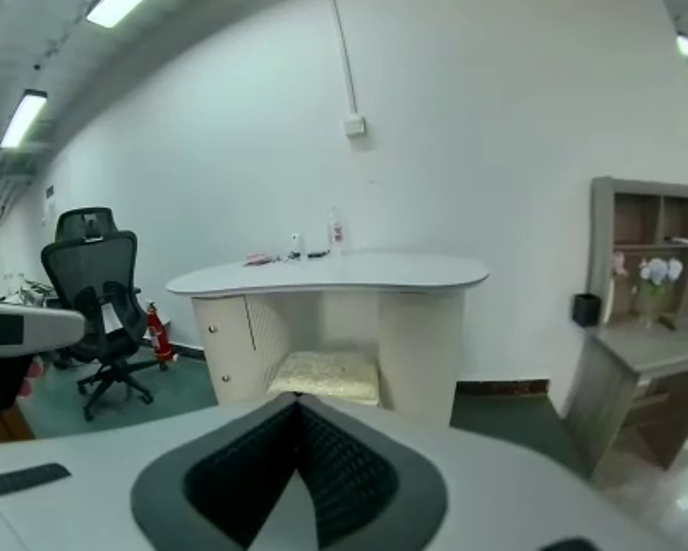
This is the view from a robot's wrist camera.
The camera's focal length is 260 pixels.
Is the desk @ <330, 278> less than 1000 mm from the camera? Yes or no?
Yes.

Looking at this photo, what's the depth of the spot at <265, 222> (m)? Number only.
1.239

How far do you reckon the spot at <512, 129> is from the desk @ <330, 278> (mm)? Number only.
960

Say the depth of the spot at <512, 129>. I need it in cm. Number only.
91.6

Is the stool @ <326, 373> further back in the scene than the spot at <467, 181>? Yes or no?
No.

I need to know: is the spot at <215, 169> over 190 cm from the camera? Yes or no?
No.

